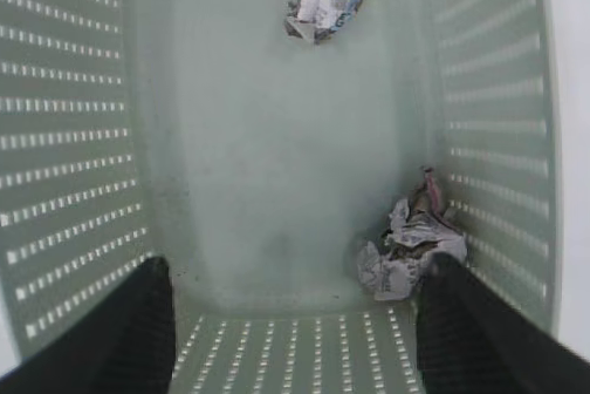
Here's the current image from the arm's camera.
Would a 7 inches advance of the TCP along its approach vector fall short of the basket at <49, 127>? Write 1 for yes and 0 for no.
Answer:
0
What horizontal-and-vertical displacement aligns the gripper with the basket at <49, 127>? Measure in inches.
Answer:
Approximately 3.1 inches to the left and 0.0 inches up.
